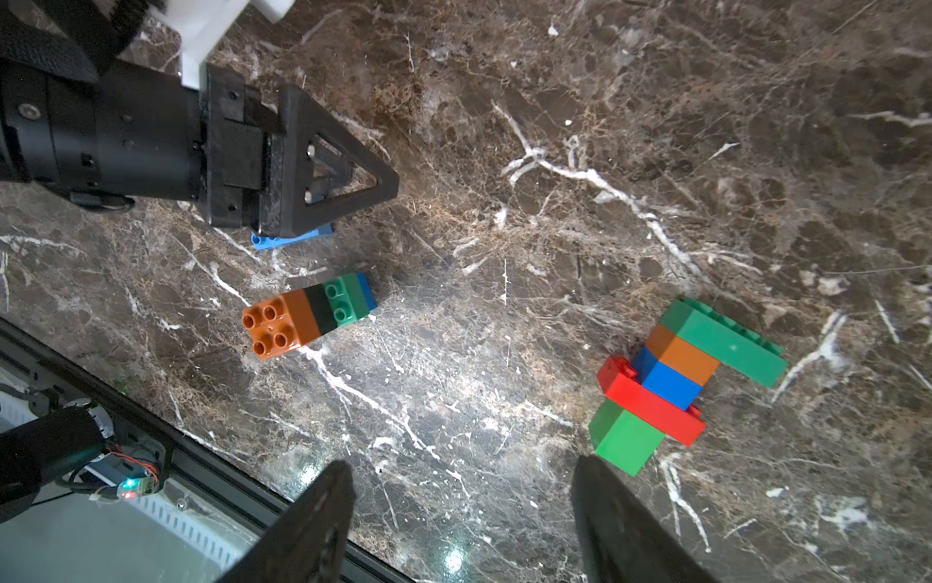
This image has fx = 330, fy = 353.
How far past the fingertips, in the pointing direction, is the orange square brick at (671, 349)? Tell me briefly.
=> Close to 114 millimeters.
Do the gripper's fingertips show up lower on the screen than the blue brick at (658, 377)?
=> Yes.
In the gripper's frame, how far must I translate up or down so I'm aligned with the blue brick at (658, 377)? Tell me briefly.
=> It's 59 millimeters down.
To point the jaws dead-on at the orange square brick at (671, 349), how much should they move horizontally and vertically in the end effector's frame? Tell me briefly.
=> You'd move 134 millimeters right and 40 millimeters down.
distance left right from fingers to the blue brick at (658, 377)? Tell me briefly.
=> 128 millimeters right, approximately.
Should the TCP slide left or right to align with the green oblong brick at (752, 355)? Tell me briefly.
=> Right!
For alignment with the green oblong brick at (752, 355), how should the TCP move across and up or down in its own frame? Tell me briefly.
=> Shift 179 millimeters right and 37 millimeters down.
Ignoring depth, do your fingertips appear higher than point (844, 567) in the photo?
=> Yes.
